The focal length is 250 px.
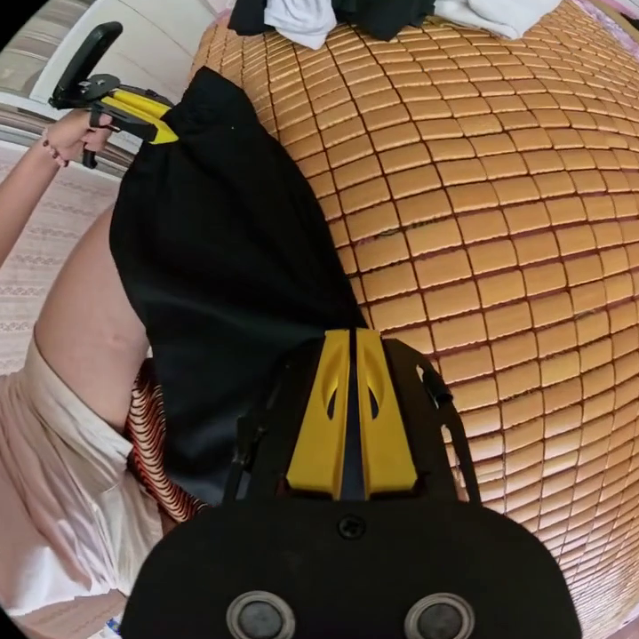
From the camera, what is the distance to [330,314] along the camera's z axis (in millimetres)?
178

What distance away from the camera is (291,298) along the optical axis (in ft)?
0.60

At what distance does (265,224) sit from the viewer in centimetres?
19.2

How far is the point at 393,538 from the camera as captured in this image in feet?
0.12

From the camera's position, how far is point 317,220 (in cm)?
18.6

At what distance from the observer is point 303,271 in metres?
0.18

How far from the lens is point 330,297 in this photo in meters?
0.18

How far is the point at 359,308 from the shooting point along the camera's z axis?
0.18 meters

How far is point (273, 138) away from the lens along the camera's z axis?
0.20m

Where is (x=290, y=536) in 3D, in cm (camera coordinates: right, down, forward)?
(-0.8, 4.5, 4.1)
